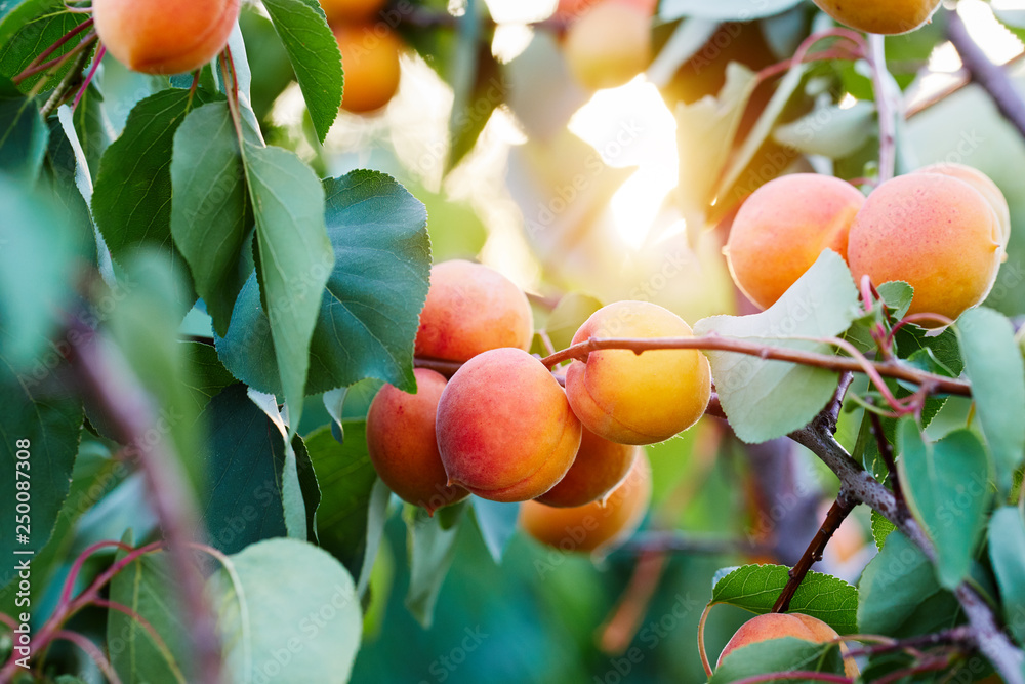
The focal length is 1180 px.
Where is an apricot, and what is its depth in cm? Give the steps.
Location: (506, 428)
Edge pixels: (486, 352), (525, 499)
Span in pixels = √((525 − 486)² + (499 − 352)²) = 152 px
Physical span ≈ 5.0 cm
Distance = focal length × physical span / span in pixels = 1180 × 5.0 / 152 = 38.8 cm
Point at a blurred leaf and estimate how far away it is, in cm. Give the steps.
Location: (780, 381)
Edge pixels: (735, 431), (842, 258)
Span in pixels = √((842 − 735)² + (431 − 258)²) = 203 px
Physical span ≈ 6.0 cm
Distance = focal length × physical span / span in pixels = 1180 × 6.0 / 203 = 34.9 cm
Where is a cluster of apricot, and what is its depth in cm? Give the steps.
Location: (533, 411)
Edge pixels: (376, 399), (696, 420)
Span in pixels = √((696 − 376)² + (420 − 399)²) = 321 px
Physical span ≈ 10.7 cm
Distance = focal length × physical span / span in pixels = 1180 × 10.7 / 321 = 39.3 cm
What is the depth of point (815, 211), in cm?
43.0
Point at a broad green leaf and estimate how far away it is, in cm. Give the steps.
Location: (287, 262)
Edge pixels: (281, 149), (293, 430)
Span in pixels = √((293 − 281)² + (430 − 149)²) = 281 px
Physical span ≈ 8.2 cm
Distance = focal length × physical span / span in pixels = 1180 × 8.2 / 281 = 34.4 cm
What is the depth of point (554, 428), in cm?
38.5
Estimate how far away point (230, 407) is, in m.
0.403
